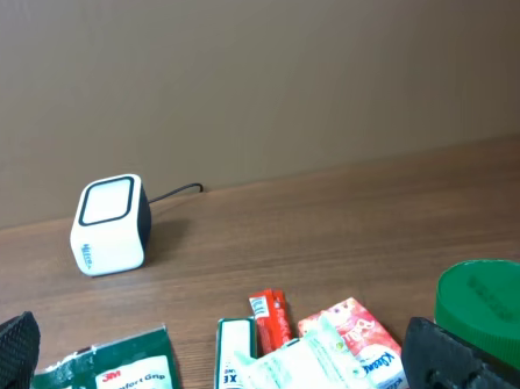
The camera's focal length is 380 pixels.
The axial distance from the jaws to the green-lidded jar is 0.069 m.
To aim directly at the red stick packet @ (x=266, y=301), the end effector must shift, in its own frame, down.
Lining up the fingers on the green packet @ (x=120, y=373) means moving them 0.085 m left and 0.193 m down.
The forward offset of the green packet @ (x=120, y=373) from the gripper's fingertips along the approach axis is 0.151 m.
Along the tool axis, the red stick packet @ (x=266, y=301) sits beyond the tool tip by 0.211 m.
